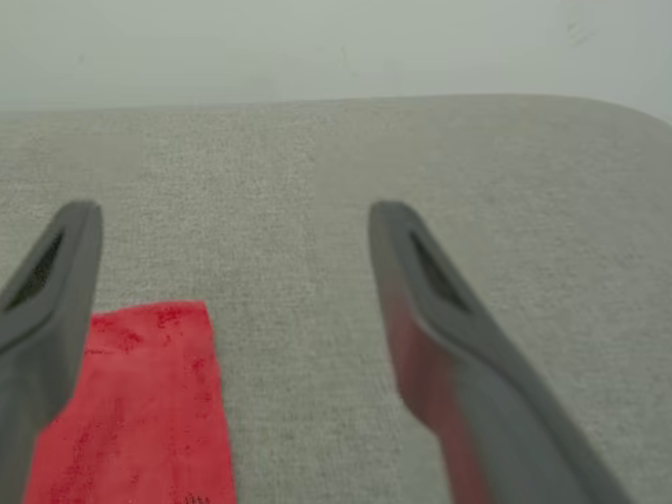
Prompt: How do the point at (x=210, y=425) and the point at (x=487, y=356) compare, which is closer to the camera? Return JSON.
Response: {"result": "point at (x=487, y=356)"}

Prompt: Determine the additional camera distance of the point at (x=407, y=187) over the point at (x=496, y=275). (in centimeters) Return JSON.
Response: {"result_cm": 4.8}

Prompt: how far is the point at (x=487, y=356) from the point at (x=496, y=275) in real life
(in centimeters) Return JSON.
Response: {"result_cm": 22.1}

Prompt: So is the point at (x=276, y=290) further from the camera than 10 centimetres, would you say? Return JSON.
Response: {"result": true}

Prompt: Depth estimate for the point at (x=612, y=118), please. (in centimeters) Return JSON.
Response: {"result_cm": 45.2}

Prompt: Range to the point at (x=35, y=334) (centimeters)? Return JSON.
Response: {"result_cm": 7.8}

